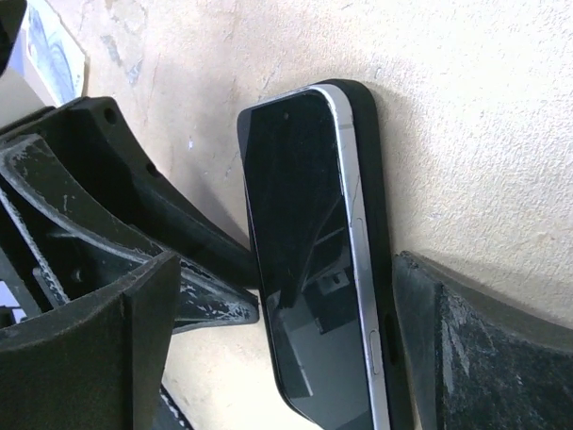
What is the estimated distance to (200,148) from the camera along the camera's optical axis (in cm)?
24.3

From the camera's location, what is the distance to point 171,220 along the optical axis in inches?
7.88

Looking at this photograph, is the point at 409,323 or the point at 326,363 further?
the point at 326,363

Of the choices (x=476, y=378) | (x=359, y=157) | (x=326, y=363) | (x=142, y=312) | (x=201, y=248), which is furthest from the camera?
(x=201, y=248)

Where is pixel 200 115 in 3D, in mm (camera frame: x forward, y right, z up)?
(237, -50, 57)

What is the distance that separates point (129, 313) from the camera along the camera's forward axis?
0.10 meters

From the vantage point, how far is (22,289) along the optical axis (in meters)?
0.17

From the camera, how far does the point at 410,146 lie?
143 mm

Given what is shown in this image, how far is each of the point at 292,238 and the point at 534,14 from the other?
10.7 cm

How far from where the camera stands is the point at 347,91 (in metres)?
0.14

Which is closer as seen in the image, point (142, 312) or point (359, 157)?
point (142, 312)

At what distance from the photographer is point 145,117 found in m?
0.29

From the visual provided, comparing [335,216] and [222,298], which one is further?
[222,298]

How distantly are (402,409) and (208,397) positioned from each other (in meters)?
0.18

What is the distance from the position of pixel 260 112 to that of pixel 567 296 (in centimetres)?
12.0

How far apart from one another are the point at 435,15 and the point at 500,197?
0.06m

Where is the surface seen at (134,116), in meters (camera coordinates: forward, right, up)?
(0.302, -0.112, 0.072)

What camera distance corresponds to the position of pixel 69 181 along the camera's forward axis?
0.16 metres

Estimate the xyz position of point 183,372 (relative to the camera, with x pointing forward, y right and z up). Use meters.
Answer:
(0.320, -0.081, -0.123)

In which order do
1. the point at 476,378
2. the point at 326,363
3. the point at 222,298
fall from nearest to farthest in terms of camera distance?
the point at 476,378
the point at 326,363
the point at 222,298

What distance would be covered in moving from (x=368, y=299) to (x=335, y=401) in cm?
5.0

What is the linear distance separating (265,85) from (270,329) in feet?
0.37

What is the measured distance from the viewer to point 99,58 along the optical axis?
1.090 ft
